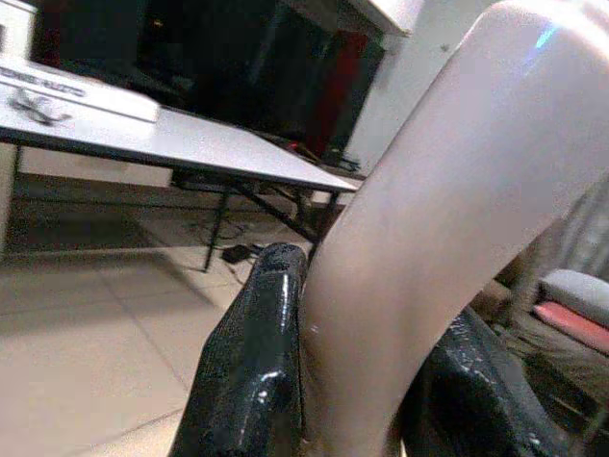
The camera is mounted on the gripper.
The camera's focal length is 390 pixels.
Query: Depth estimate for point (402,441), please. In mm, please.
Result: 71 mm.
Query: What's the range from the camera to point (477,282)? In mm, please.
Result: 61 mm.
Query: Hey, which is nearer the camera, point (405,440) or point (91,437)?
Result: Point (405,440).
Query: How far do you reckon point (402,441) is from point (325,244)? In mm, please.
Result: 38 mm.
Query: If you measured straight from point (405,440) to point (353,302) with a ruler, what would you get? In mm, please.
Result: 28 mm.
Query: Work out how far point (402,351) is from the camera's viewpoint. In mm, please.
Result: 61 mm.
